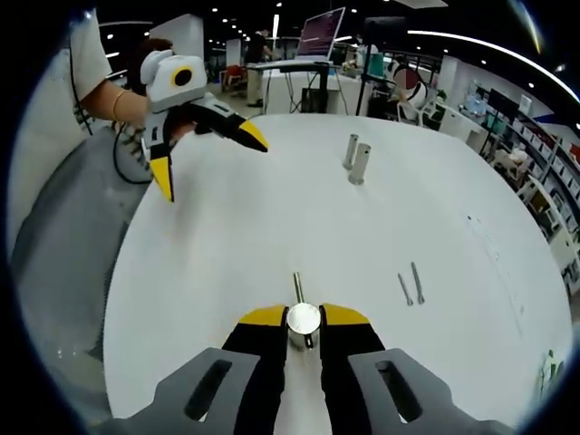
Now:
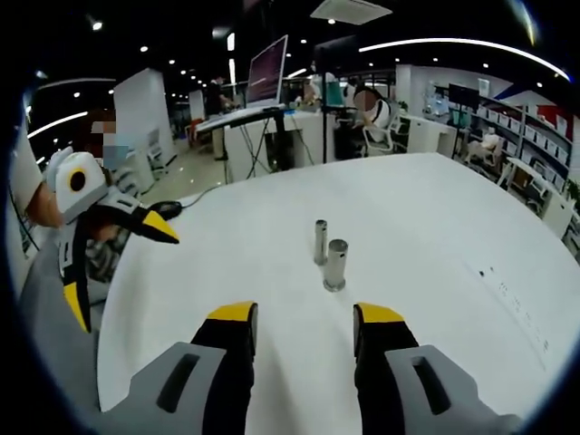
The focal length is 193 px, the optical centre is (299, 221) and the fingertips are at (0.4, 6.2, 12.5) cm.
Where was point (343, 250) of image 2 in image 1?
[367, 149]
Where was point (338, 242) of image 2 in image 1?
[365, 146]
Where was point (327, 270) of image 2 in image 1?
[352, 171]
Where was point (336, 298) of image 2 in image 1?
[356, 190]
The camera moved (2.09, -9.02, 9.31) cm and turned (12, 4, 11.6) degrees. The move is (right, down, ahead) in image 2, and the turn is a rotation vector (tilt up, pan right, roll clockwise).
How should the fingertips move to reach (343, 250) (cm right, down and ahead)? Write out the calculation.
In image 1: (367, 149)
Lens distortion: too large to triangulate
Depth by eye ≈ 17.7 cm
Right of the camera = (x - centre x) · depth / focal length = (343 - 299) · 17.7 / 193 = 4.0 cm
Down from the camera = (y - centre y) · depth / focal length = (250 - 221) · 17.7 / 193 = 2.7 cm
Offset = (right, down, depth) - fingertips = (4.0, 2.7, 17.7) - (0.4, 6.2, 12.5) = (3.6, -3.5, 5.2) cm
Between the fingers? no
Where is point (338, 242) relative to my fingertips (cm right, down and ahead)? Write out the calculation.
In image 1: (365, 146)
Lens distortion: too large to triangulate
Depth by eye ≈ 18.5 cm
Right of the camera = (x - centre x) · depth / focal length = (338 - 299) · 18.5 / 193 = 3.7 cm
Down from the camera = (y - centre y) · depth / focal length = (242 - 221) · 18.5 / 193 = 2.0 cm
Offset = (right, down, depth) - fingertips = (3.7, 2.0, 18.5) - (0.4, 6.2, 12.5) = (3.3, -4.2, 6.0) cm
Between the fingers? no
